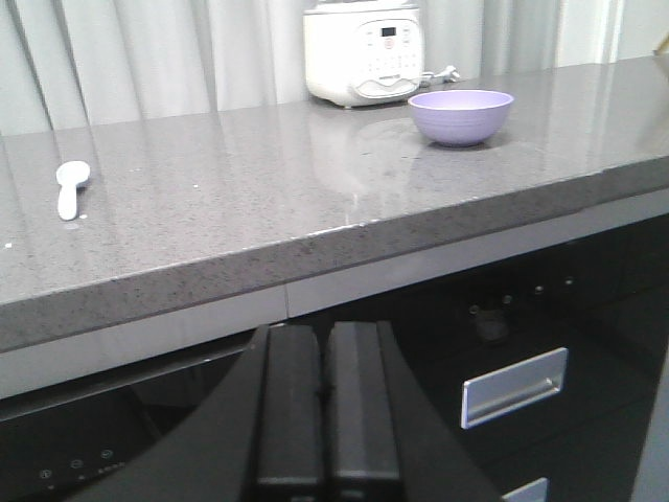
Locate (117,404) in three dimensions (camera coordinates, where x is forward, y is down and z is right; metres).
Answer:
(0.449, 0.151, -0.177)

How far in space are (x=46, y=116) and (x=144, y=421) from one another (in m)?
0.680

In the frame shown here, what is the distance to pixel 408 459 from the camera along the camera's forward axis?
7.4 cm

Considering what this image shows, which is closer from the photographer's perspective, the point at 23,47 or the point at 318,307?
the point at 318,307

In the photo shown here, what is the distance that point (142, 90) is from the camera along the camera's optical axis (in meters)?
0.981

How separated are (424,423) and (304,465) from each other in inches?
0.80

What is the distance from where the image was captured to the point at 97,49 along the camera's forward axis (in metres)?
0.912

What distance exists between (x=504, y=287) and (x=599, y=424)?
1.150 ft

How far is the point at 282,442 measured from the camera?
82 mm

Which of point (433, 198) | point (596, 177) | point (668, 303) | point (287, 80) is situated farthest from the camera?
point (287, 80)

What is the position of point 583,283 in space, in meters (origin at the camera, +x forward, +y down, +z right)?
(0.655, 0.069, 0.329)

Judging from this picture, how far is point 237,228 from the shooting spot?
1.595ft

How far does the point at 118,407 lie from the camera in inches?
17.73

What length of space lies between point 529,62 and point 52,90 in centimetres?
106.8

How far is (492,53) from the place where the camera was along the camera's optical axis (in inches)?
48.53

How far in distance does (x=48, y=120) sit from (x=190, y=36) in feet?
0.975

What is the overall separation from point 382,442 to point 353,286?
0.440 m

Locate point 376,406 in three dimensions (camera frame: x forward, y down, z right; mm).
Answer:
(88, 30, 9)

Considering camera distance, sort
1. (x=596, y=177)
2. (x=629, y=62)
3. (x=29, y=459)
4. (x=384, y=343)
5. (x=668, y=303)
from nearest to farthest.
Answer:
(x=384, y=343) < (x=29, y=459) < (x=596, y=177) < (x=668, y=303) < (x=629, y=62)

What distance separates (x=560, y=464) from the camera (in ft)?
2.574

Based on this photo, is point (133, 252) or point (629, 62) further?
point (629, 62)

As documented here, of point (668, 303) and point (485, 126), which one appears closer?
point (485, 126)

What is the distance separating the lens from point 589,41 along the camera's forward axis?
1306 mm
